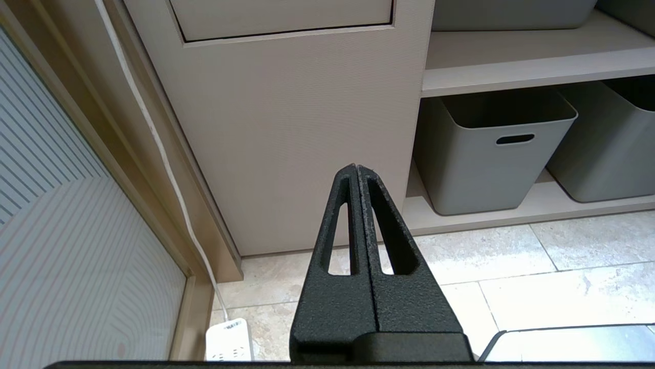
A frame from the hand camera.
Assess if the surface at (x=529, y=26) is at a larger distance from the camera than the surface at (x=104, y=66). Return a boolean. true
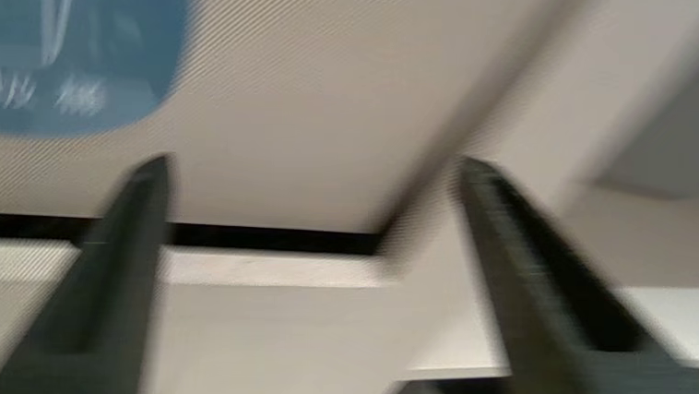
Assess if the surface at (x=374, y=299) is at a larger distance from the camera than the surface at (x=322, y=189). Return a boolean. true
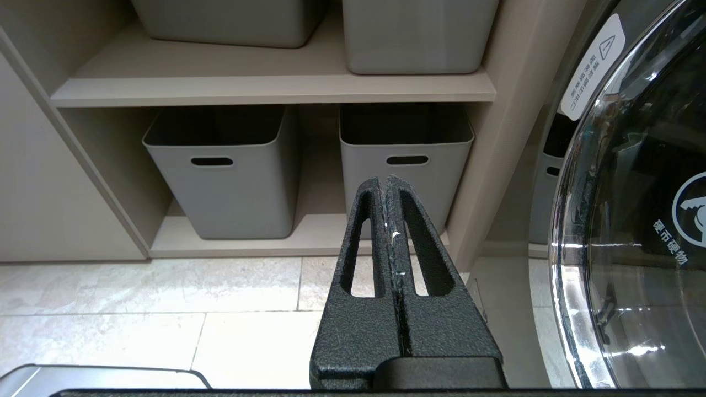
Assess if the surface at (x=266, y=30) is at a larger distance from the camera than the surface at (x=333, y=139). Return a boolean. false
